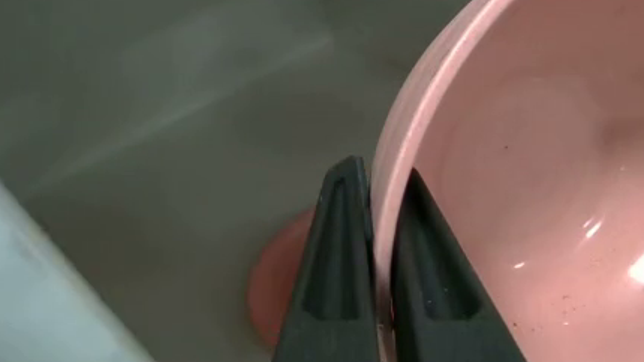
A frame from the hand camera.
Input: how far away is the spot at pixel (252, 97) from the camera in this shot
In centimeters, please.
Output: 57.2
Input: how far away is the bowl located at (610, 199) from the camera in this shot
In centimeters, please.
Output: 15.9
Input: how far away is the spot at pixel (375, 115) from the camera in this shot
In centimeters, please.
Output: 56.6
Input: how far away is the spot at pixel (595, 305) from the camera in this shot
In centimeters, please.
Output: 15.5
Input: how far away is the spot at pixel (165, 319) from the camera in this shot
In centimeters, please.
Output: 40.3
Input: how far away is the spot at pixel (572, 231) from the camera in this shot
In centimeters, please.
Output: 16.1
